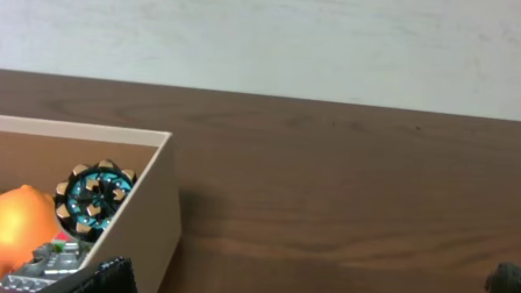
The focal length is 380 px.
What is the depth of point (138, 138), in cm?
27.7
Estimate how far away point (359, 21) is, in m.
0.55
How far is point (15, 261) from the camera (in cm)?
22.3
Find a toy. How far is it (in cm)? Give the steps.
Pixel: (94, 190)
Edges: (66, 230), (111, 161)
Apparent span = sqrt((111 - 66)**2 + (230 - 161)**2) = 82 px
Physical span ~ 4.8 cm
Distance from the camera = focal length * physical span / apparent span = 380 * 4.8 / 82 = 22.2 cm
